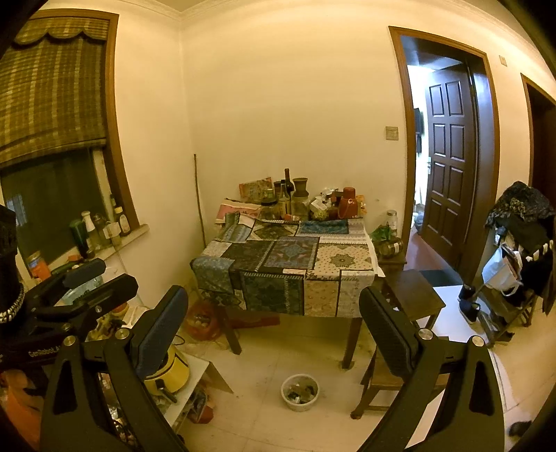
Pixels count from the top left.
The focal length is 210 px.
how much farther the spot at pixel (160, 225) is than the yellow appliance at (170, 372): 25.2 inches.
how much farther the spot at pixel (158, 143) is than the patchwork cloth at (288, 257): 11.2 inches.
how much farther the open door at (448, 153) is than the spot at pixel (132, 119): 19.6 inches.
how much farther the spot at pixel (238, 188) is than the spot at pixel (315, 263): 27.3 inches.
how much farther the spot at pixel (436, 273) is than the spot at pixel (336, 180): 9.4 inches.
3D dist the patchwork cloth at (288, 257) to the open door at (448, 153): 74.0 inches.
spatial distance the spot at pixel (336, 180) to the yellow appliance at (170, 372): 52.3 inches.
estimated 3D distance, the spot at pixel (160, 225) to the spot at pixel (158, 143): 20.5 inches.
